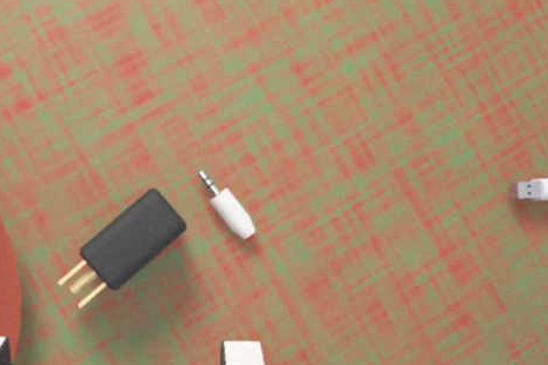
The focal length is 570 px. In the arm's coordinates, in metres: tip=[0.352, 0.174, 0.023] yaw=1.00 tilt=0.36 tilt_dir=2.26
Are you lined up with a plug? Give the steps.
Plug: pixel (229, 208)
Where the gripper would land: (121, 312)
Offset right in the picture ≈ 0.048 m
Offset up in the picture ≈ 0.049 m
Picture right, in the arm's axes = (cos(yaw), sin(yaw)) = (cos(1.00), sin(1.00)) = (0.540, 0.841)
Picture up, in the arm's axes = (-sin(yaw), cos(yaw)) = (-0.841, 0.540)
Move = offset right × picture right + offset up × picture up = 0.048 × (0.540, 0.841) + 0.049 × (-0.841, 0.540) = (-0.015, 0.067) m
New position = tip + move = (0.352, 0.174) + (-0.015, 0.067) = (0.337, 0.241) m
Length of the move = √((-0.015)² + 0.067²) = 0.069 m
Lined up (within 0.02 m)? 0.069 ≥ 0.02, so no
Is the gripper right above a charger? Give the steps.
Charger: pixel (129, 244)
Where the gripper would land: (121, 312)
Offset right in the picture ≈ 0.003 m
Offset up in the picture ≈ 0.032 m
Picture right, in the arm's axes = (cos(yaw), sin(yaw)) = (cos(1.00), sin(1.00)) = (0.540, 0.841)
Picture up, in the arm's axes = (-sin(yaw), cos(yaw)) = (-0.841, 0.540)
Move = offset right × picture right + offset up × picture up = 0.003 × (0.540, 0.841) + 0.032 × (-0.841, 0.540) = (-0.025, 0.020) m
New position = tip + move = (0.352, 0.174) + (-0.025, 0.020) = (0.327, 0.194) m
Length of the move = √((-0.025)² + 0.020²) = 0.032 m
Lined up (within 0.02 m)? 0.032 ≥ 0.02, so no
